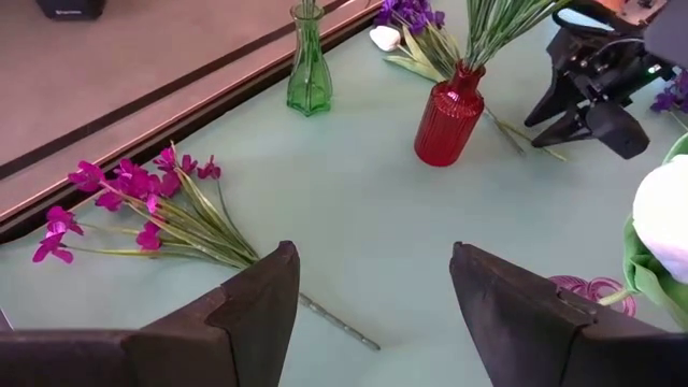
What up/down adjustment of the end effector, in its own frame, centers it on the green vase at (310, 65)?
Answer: It's 62 mm up in the gripper's frame.
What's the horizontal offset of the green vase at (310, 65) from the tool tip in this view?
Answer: Best guess: 56 mm left.
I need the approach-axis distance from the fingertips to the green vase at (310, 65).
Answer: 350 mm along the approach axis.
